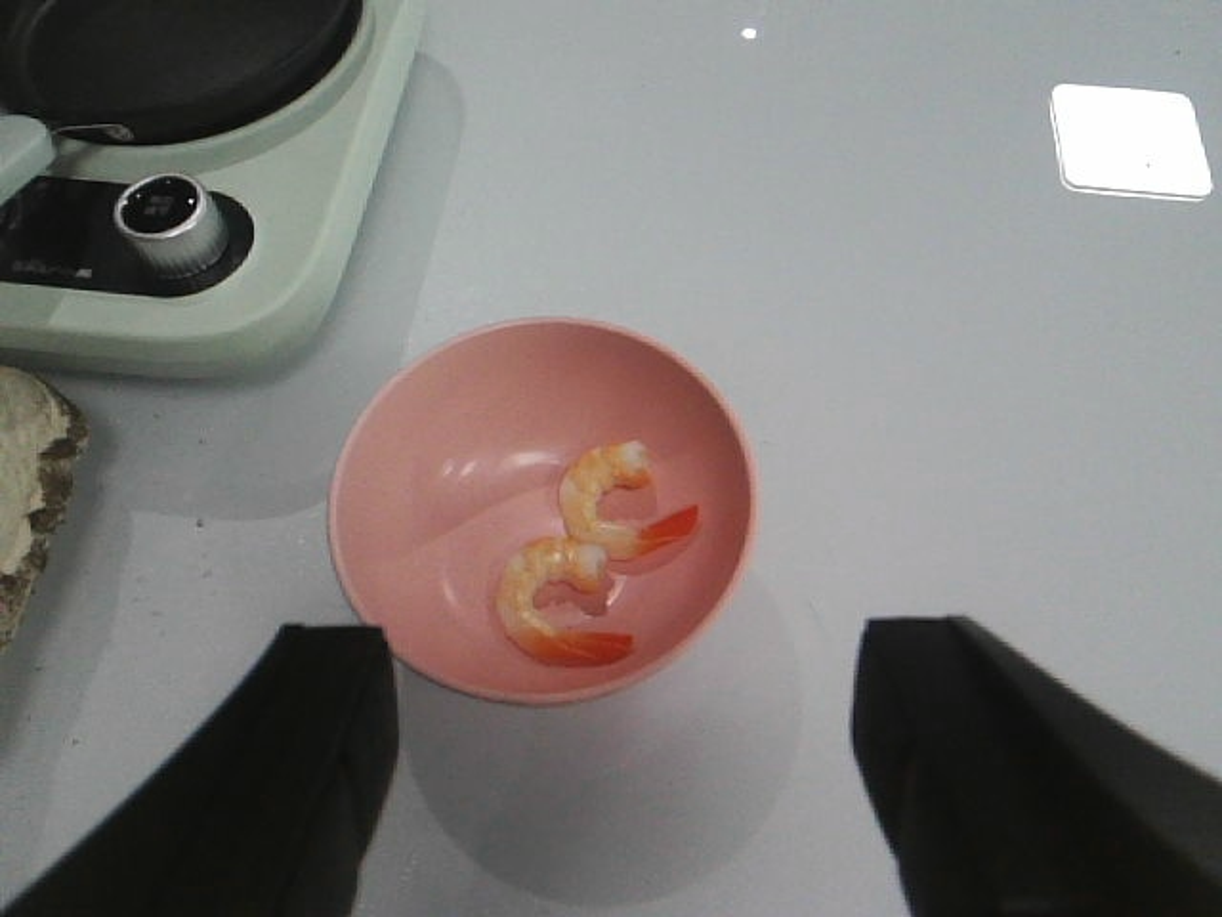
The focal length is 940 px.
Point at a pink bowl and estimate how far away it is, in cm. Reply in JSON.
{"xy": [451, 467], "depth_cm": 33.9}
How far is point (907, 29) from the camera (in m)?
0.496
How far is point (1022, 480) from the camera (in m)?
0.363
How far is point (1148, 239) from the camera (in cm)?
42.4
